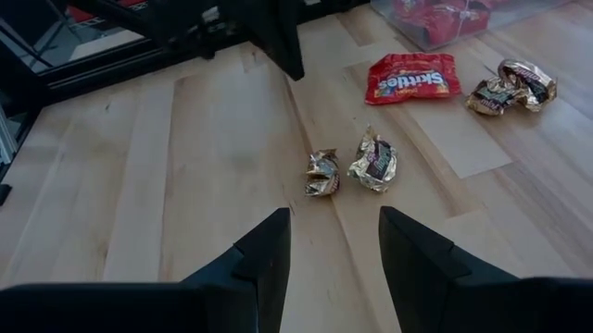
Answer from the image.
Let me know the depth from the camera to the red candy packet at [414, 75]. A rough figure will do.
28 cm
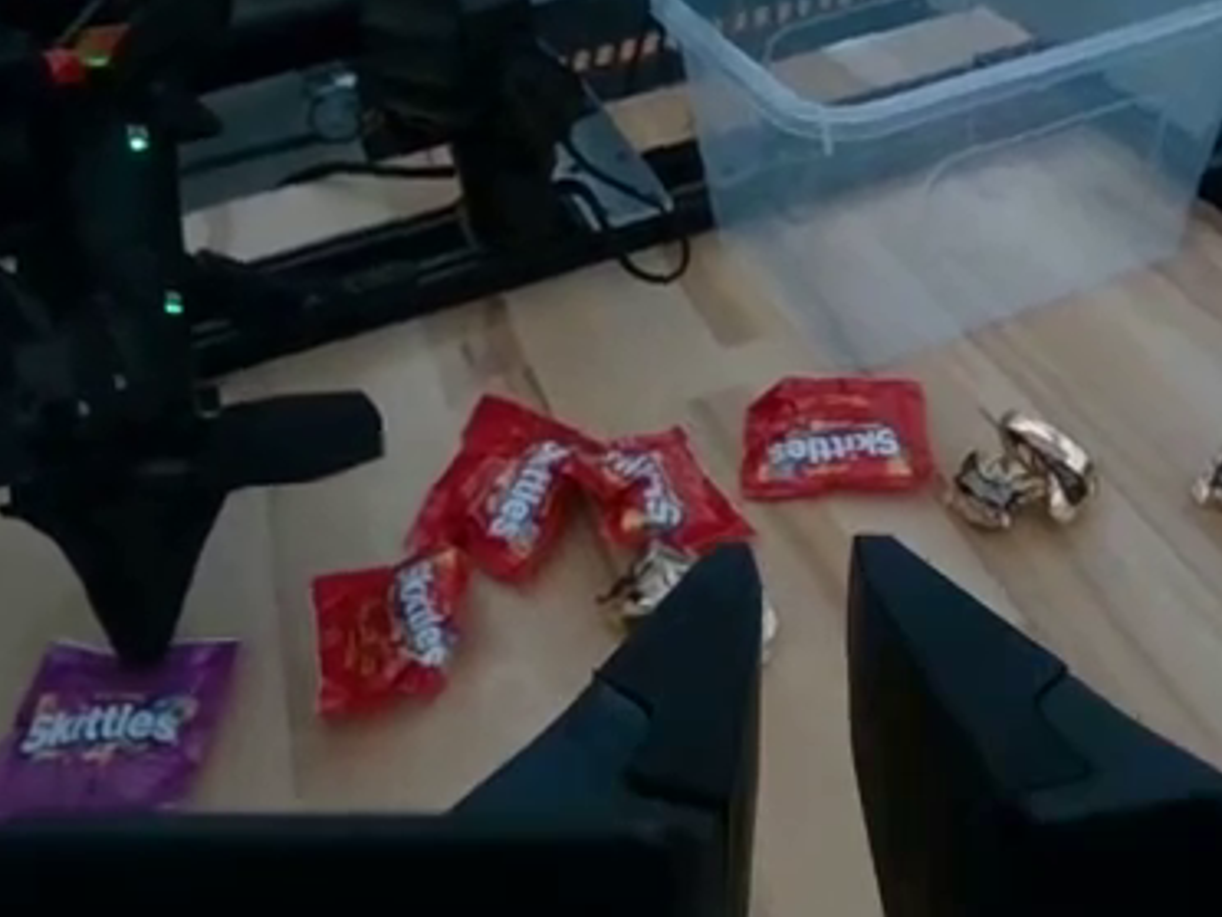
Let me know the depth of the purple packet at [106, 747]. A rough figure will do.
39 cm
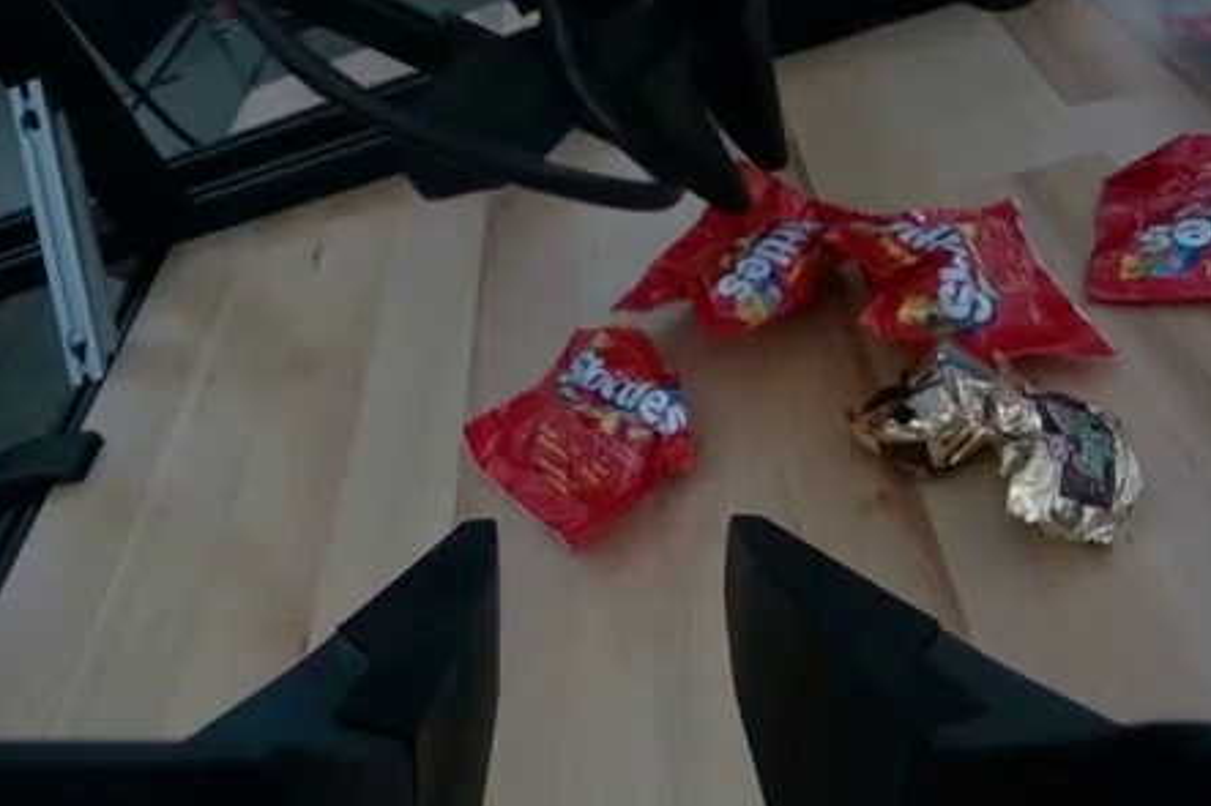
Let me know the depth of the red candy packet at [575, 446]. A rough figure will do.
28 cm
